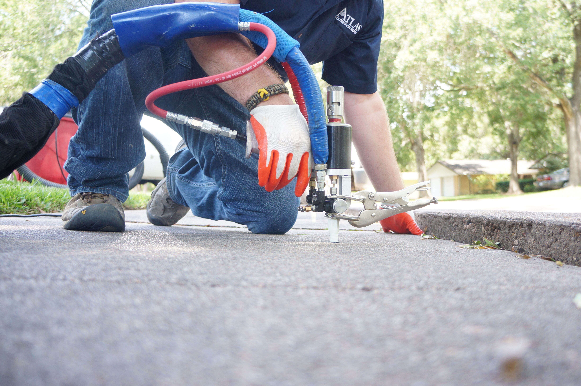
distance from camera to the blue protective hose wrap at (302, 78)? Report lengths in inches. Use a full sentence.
From the viewpoint of this photo, the blue protective hose wrap at (302, 78) is 51.4 inches away.

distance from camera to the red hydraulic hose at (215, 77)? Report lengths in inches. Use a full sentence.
From the viewpoint of this photo, the red hydraulic hose at (215, 77) is 50.9 inches away.

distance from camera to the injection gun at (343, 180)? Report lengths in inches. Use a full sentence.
From the viewpoint of this photo, the injection gun at (343, 180) is 52.7 inches away.

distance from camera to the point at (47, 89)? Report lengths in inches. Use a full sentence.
From the viewpoint of this photo, the point at (47, 89) is 50.5 inches away.

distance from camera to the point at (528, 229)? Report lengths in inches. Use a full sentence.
From the viewpoint of this photo, the point at (528, 229) is 51.0 inches away.

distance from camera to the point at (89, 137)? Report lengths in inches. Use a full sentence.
From the viewpoint of this photo, the point at (89, 137) is 62.8 inches away.

